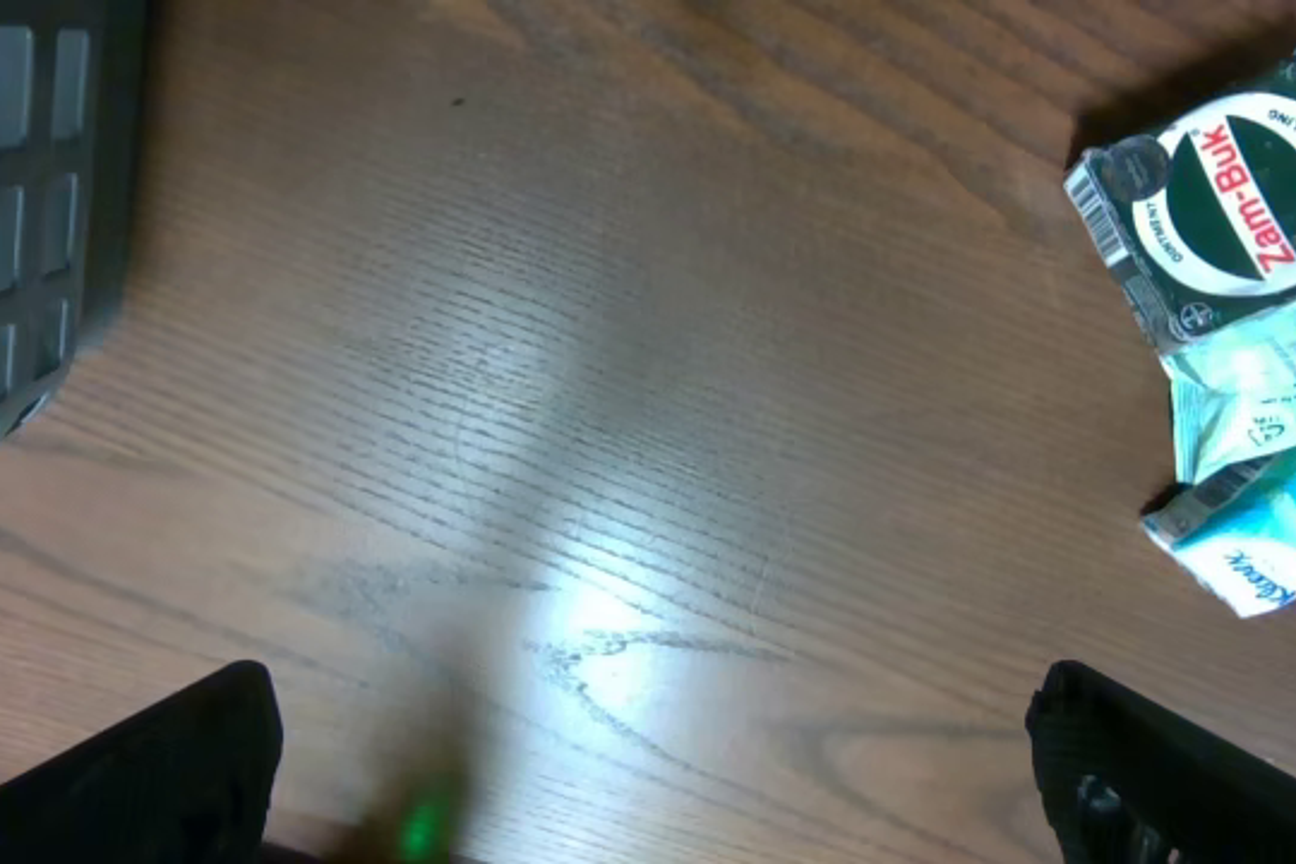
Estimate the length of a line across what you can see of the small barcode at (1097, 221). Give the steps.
Physical size: about 2.9 cm
Endpoints: (1075, 172), (1115, 261)
Size in pixels = sqrt((1115 - 1075)^2 + (261 - 172)^2) = 98 px
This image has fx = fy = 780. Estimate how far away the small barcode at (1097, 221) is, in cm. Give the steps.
Depth = focal length * physical size / size in pixels = 780 * 2.9 / 98 = 23.1 cm
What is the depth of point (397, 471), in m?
0.29
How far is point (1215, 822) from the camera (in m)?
0.07
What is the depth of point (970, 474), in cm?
28.3
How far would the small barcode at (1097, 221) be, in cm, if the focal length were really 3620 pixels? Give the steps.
Depth = focal length * physical size / size in pixels = 3620 * 2.9 / 98 = 107.1 cm
